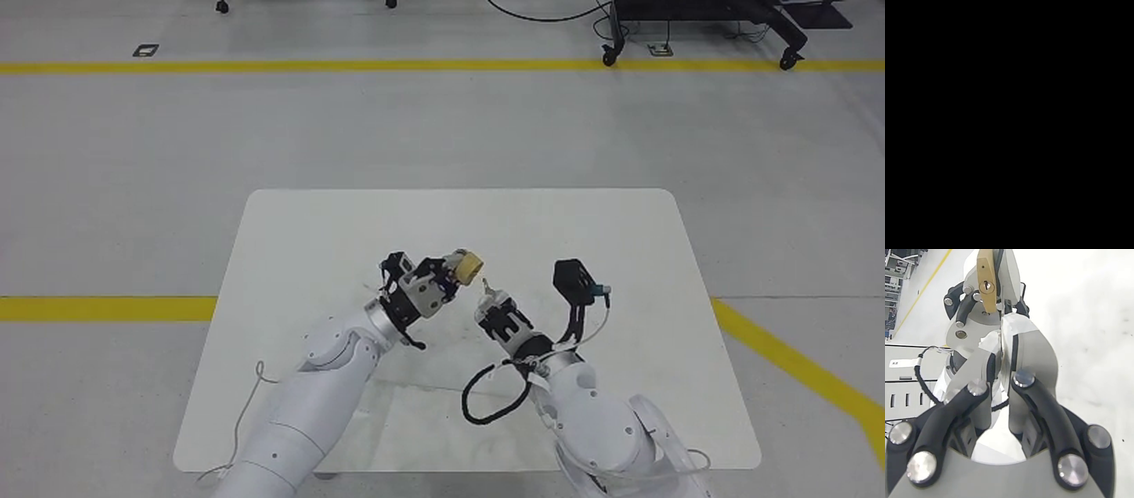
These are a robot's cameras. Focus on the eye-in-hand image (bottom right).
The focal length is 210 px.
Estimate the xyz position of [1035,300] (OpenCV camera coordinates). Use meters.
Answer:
(0.058, -0.146, 0.403)

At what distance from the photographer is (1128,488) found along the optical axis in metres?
0.298

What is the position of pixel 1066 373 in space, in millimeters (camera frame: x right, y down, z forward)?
(99, -2, 358)

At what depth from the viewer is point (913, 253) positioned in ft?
12.933

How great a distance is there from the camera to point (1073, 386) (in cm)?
34.9

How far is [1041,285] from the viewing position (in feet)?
1.267

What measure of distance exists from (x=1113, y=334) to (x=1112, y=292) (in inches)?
2.35

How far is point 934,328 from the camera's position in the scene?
123.85 inches

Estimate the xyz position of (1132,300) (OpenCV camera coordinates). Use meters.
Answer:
(0.163, -0.094, 0.262)

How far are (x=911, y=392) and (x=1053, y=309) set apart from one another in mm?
1872

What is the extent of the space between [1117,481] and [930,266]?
4.132m

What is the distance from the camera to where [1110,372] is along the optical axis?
0.978 feet

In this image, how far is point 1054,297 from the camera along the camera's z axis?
14.29 inches

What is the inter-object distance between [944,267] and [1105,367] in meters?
3.256

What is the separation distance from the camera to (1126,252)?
10.21 inches

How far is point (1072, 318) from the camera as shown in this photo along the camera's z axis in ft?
1.108
